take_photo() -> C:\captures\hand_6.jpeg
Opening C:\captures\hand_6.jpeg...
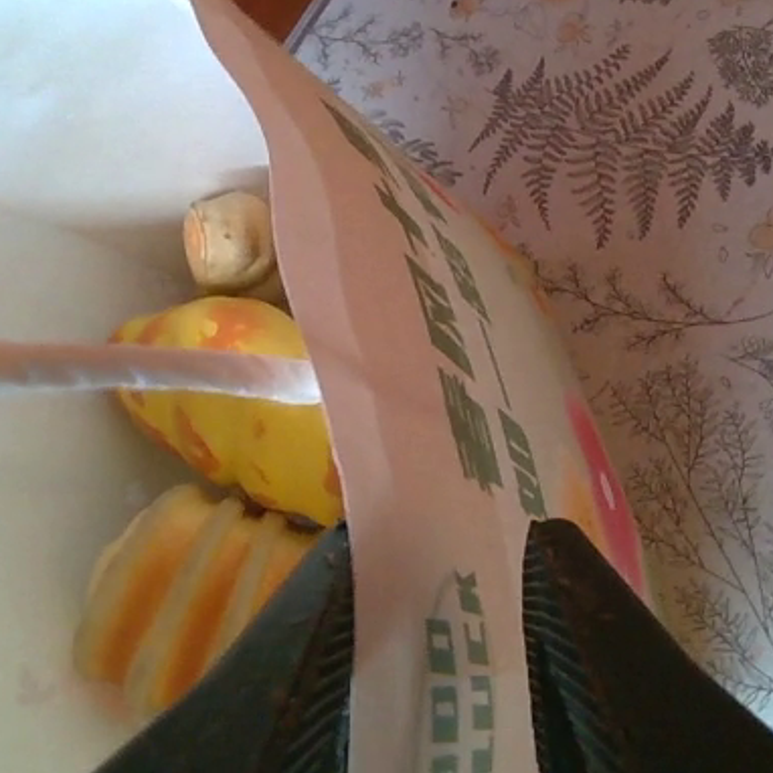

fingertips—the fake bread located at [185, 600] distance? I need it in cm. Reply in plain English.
Estimated at 14.4 cm.
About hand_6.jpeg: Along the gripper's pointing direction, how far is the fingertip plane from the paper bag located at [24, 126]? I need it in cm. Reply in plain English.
The paper bag located at [24, 126] is 14.3 cm ahead.
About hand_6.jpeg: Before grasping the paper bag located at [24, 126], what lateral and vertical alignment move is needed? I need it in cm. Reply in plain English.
Move the gripper 11.5 cm left and 1.6 cm up.
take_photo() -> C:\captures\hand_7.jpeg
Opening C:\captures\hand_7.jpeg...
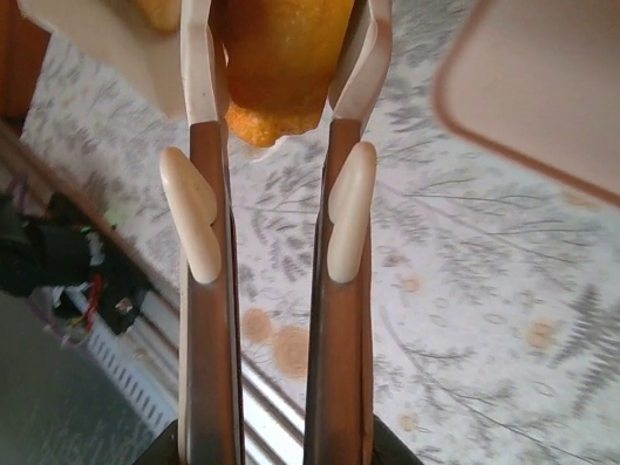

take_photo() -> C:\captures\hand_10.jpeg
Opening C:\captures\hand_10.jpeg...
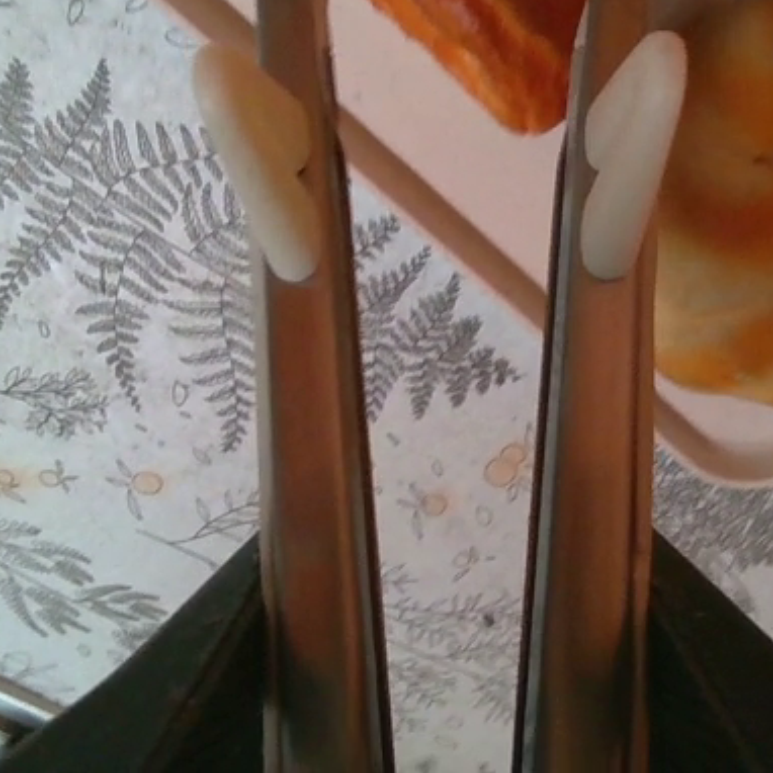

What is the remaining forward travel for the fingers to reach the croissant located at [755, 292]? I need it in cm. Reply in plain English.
9.3 cm forward.
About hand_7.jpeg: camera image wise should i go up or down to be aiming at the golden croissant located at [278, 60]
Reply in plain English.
Head up to aim at the golden croissant located at [278, 60].
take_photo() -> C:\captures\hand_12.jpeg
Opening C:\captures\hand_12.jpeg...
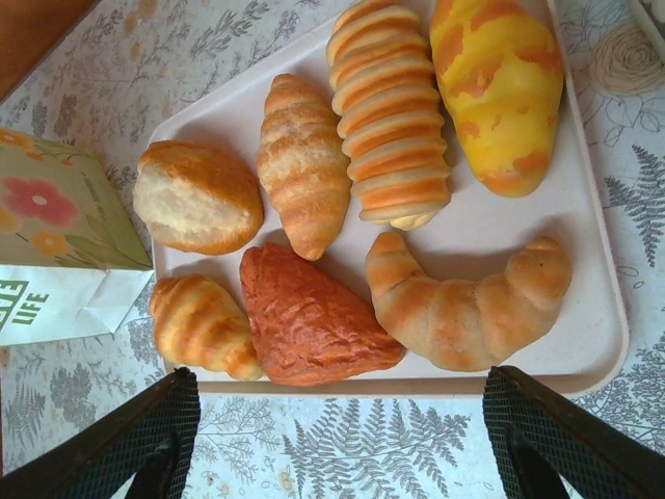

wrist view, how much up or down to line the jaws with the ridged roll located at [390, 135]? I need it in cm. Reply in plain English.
Around 2.7 cm up, I think.
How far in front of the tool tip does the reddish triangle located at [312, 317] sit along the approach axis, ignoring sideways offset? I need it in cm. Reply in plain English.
The reddish triangle located at [312, 317]: 14.0 cm.
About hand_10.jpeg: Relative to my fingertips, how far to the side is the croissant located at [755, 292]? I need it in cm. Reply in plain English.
Just about 7.3 cm right.
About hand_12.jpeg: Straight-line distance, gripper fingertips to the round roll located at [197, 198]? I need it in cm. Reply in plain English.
That's about 25.4 cm.
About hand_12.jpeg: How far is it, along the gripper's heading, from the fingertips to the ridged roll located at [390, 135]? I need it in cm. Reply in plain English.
Approximately 16.7 cm.
